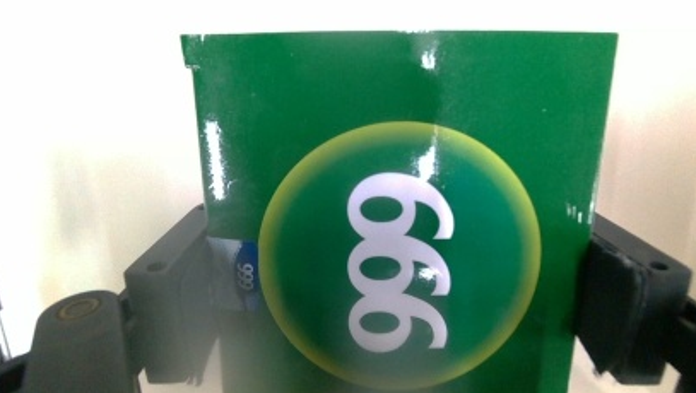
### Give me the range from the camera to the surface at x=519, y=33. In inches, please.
approx. 2.5 in

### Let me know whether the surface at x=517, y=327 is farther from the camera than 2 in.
yes

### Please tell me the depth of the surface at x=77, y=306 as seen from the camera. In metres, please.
approx. 0.064 m

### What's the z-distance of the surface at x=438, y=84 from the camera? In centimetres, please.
approx. 6.6 cm

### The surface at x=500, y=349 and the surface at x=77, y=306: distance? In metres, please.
approx. 0.081 m

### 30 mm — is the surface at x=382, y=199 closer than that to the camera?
no

